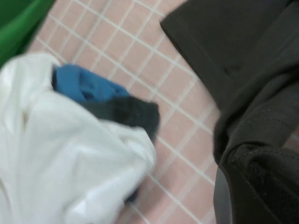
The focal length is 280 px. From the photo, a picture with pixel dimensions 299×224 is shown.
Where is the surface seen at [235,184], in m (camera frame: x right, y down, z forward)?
(0.030, 0.025, 0.099)

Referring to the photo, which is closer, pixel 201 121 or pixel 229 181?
pixel 229 181

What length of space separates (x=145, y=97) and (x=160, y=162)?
9.1cm

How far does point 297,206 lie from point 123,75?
340mm

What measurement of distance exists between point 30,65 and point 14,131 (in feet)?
0.28

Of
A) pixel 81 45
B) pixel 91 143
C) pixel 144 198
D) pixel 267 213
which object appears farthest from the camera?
pixel 81 45

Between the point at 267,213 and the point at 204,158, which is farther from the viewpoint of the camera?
the point at 204,158

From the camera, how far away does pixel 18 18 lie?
1.594 ft

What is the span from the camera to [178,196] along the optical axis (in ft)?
1.14

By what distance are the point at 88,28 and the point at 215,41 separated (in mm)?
211

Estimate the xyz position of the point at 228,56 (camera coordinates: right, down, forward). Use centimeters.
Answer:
(9.3, -6.5, 34.0)

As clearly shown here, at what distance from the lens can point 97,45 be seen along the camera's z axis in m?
0.44

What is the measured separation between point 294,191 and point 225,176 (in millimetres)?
23

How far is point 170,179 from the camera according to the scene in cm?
35.5

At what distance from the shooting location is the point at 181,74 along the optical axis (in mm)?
369

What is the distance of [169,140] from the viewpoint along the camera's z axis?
363mm

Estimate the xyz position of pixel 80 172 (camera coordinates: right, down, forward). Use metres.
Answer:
(-0.071, 0.063, 0.285)

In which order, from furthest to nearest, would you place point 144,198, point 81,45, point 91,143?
point 81,45 → point 144,198 → point 91,143

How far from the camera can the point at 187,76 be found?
366 millimetres

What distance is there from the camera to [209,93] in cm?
35.1

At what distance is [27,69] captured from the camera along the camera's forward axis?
0.34m

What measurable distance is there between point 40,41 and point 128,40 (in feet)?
0.60

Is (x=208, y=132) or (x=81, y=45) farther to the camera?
(x=81, y=45)
